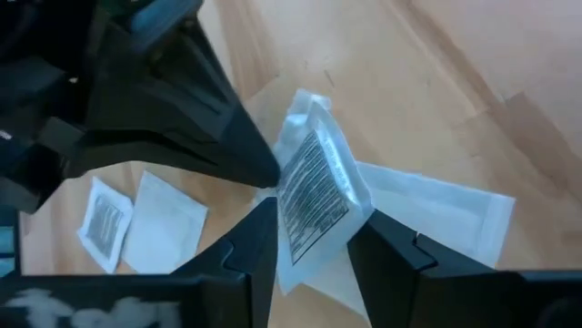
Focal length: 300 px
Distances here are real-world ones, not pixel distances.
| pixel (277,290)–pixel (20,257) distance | 29.5 cm |
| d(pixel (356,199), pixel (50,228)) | 28.5 cm |
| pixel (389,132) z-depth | 11.1 cm |
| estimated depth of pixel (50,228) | 25.5 cm |
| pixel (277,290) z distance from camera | 12.9 cm |
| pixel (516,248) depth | 8.7 cm |
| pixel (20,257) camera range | 27.9 cm |
